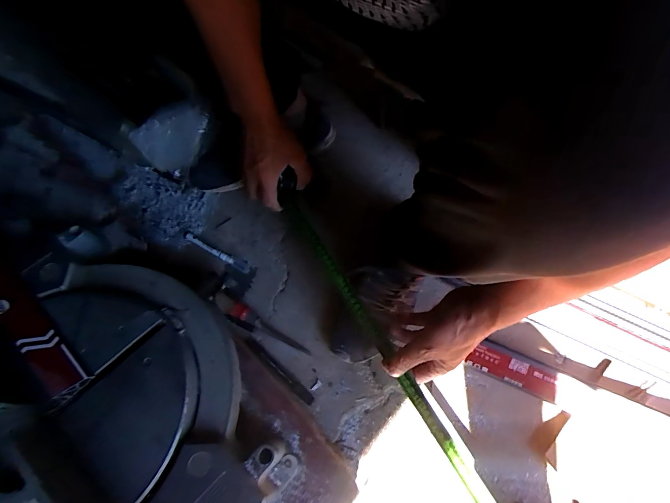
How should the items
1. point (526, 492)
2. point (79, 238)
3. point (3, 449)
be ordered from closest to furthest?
point (3, 449) < point (526, 492) < point (79, 238)

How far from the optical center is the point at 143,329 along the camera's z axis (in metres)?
0.46

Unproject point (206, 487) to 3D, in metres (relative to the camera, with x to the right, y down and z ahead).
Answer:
(-0.134, 0.251, 0.385)

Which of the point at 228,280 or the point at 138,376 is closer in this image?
the point at 138,376

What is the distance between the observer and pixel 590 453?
45.2cm

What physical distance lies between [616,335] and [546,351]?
107 mm

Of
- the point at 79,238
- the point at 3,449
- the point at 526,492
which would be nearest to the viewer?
the point at 3,449

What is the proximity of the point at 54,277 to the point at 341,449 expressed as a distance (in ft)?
1.46

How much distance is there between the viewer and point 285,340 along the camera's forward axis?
0.55 m

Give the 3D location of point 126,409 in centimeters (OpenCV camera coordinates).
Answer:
(-24.0, 18.5, 43.3)

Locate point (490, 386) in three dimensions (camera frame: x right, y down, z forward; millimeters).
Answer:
(236, 205, 512)

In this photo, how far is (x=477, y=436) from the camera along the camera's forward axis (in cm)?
48.3

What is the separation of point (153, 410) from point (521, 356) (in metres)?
0.49

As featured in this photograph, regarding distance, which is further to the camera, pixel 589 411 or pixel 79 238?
pixel 79 238

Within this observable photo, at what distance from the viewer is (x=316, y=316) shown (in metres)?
0.56

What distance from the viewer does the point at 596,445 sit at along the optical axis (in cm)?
45.5

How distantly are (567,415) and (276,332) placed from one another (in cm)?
43.6

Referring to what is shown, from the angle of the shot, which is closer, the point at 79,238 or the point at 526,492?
the point at 526,492

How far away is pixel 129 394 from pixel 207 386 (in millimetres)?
86

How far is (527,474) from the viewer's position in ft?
1.50

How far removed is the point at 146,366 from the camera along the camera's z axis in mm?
441

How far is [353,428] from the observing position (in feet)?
1.63

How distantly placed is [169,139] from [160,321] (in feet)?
1.09
